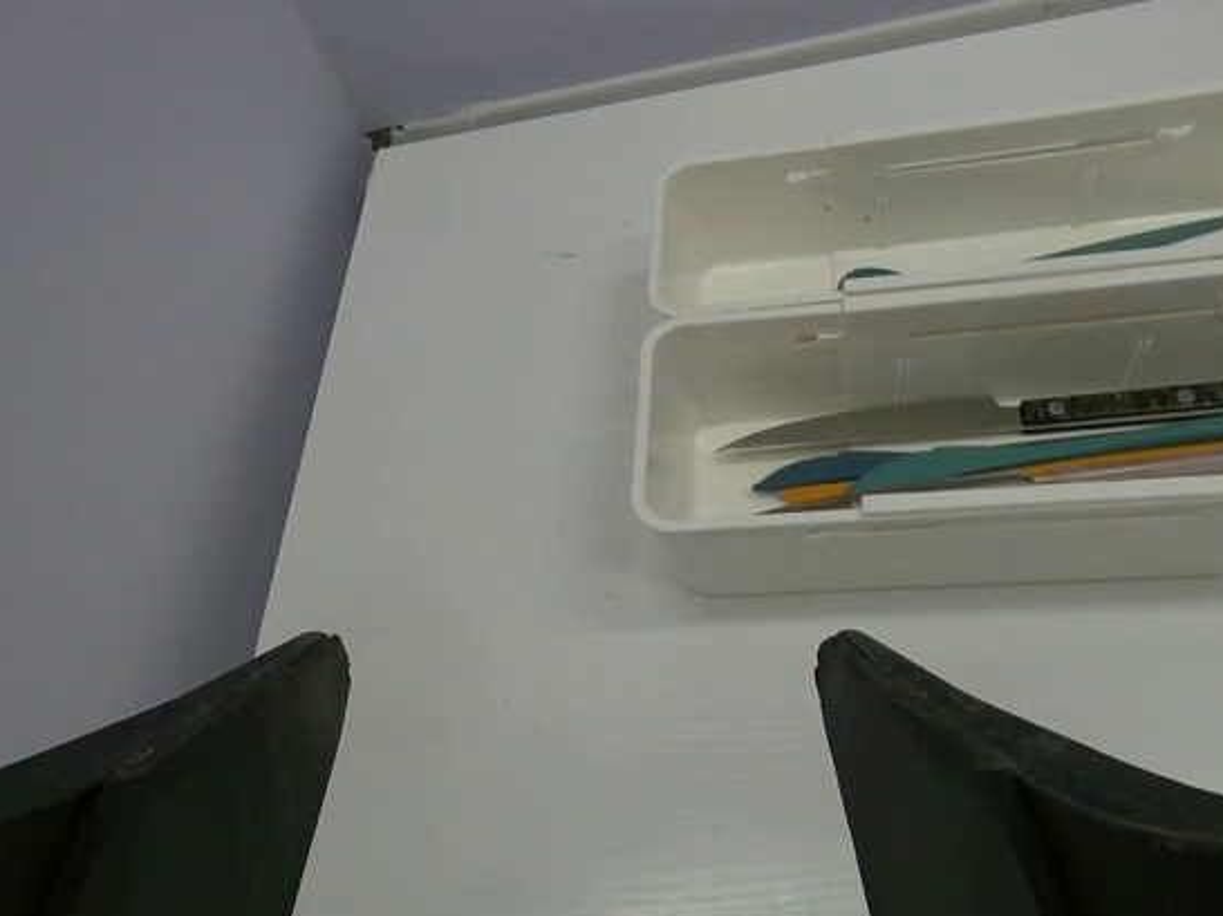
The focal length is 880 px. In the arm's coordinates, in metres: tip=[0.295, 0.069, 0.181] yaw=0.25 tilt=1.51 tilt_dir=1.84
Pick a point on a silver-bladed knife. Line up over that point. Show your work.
Silver-bladed knife: at (941, 419)
Going straight down, the gripper lands at: (716, 898)
Error right in the image ≈ 0.108 m
Error up in the image ≈ 0.179 m
Image right, in the arm's axes = (cos(yaw), sin(yaw)) = (cos(0.25), sin(0.25)) = (0.969, 0.247)
Image up, in the arm's axes = (-sin(yaw), cos(yaw)) = (-0.247, 0.969)
Move = error right · image right + error up · image up = 0.108 · (0.969, 0.247) + 0.179 · (-0.247, 0.969) = (0.060, 0.200) m
Target = tip + move = (0.295, 0.069) + (0.060, 0.200) = (0.355, 0.269) m
Distance to move = √(0.060² + 0.200²) = 0.209 m
Lined up before moving (within 0.02 m)? 0.209 ≥ 0.02, so no
